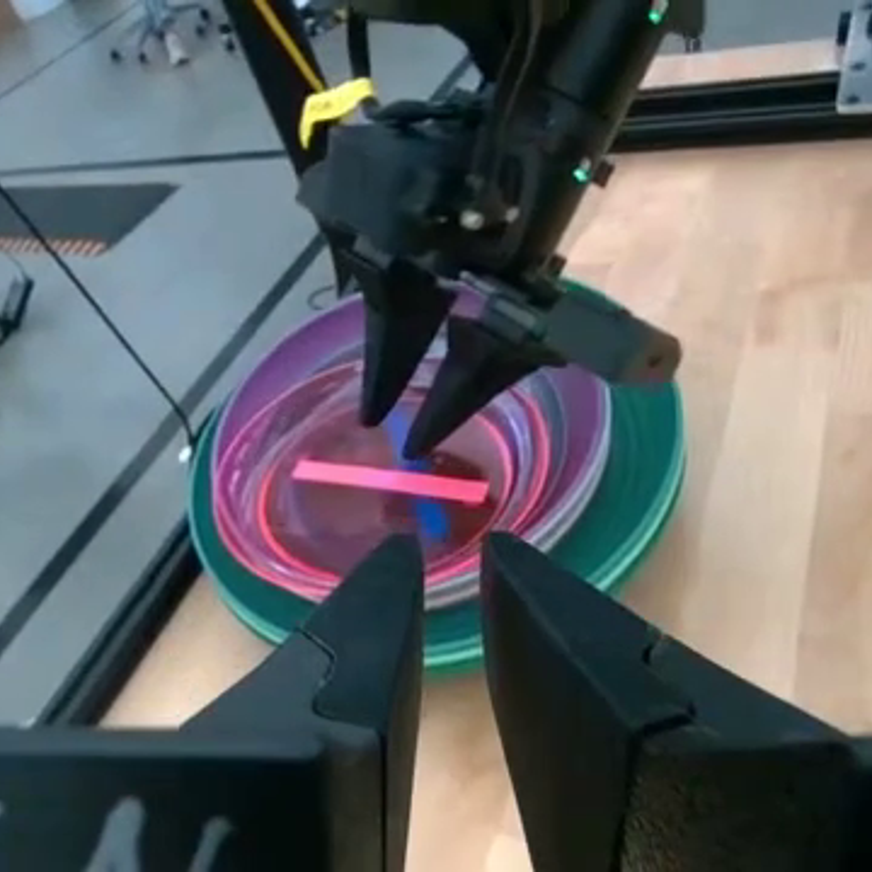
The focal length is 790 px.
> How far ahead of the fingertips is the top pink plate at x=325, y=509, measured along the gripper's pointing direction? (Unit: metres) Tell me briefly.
The top pink plate at x=325, y=509 is 0.245 m ahead.
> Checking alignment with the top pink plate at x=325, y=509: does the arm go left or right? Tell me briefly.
Hmm, left.
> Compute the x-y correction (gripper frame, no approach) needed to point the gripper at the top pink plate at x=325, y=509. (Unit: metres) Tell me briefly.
Go 0.037 m left and 0.102 m down.
